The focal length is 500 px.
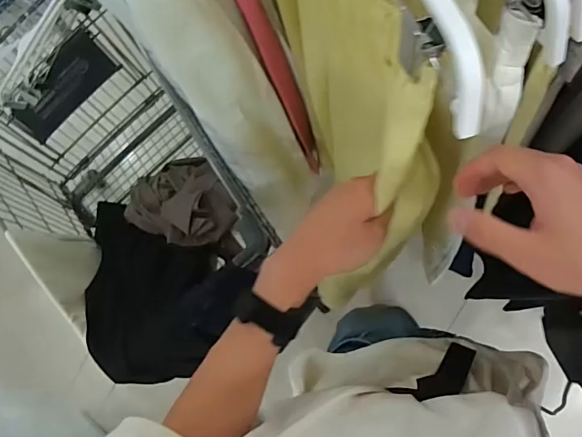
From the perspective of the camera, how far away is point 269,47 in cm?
70.5

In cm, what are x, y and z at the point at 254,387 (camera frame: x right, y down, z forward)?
(-3.2, 13.9, 40.0)

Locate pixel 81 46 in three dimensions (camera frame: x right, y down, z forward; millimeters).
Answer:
(-459, -367, 972)

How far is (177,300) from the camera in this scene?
802 millimetres

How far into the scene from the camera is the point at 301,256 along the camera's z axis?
0.427m

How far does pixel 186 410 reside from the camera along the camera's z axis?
0.388 meters

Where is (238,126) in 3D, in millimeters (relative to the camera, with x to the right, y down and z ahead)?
(-82, -142, 771)

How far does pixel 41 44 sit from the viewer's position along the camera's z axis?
89.4 centimetres

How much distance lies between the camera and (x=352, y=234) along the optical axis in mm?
427

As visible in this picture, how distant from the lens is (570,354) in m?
0.311

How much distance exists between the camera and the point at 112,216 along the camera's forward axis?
1.098 metres

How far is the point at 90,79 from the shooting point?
1.050 m
